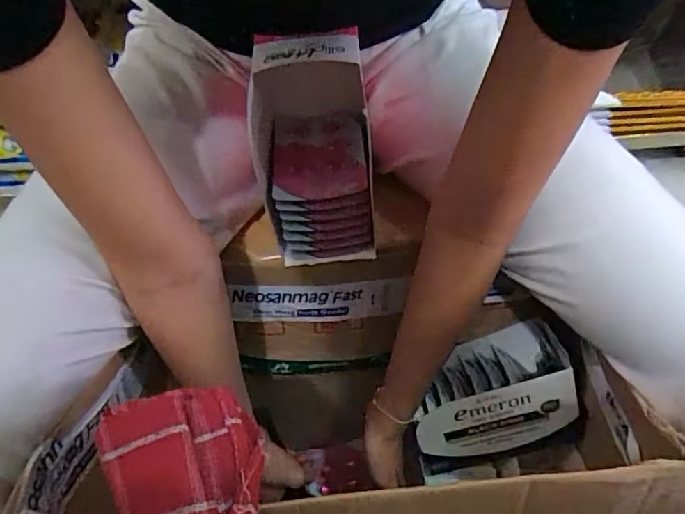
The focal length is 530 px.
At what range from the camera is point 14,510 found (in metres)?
0.31

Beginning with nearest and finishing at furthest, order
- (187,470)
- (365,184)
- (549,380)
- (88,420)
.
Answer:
(187,470), (88,420), (365,184), (549,380)

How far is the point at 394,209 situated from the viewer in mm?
512

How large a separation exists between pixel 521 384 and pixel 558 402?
0.167 ft

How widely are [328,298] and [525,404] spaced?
0.753 feet

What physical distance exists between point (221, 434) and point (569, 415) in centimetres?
40.7

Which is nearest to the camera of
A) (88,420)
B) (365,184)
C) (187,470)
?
(187,470)

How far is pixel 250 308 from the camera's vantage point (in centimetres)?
53.8

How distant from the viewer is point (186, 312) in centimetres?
39.5

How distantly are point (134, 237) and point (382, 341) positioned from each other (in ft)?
1.02

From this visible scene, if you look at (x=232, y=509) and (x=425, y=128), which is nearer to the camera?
(x=232, y=509)

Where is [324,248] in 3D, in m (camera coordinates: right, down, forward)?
(-0.016, -0.007, 0.486)

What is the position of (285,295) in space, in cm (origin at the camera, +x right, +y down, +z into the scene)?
(-5.7, 3.8, 52.9)

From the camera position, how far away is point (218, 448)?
0.31 m

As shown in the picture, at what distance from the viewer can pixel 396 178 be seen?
0.50m

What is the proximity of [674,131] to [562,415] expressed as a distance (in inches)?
29.66

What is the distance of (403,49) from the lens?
478mm

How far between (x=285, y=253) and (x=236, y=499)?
0.25m

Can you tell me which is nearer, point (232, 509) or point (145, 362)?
point (232, 509)

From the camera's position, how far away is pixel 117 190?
0.31m

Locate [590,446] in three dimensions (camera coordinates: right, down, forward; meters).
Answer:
(0.257, 0.196, 0.552)

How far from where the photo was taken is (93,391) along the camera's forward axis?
0.39 metres
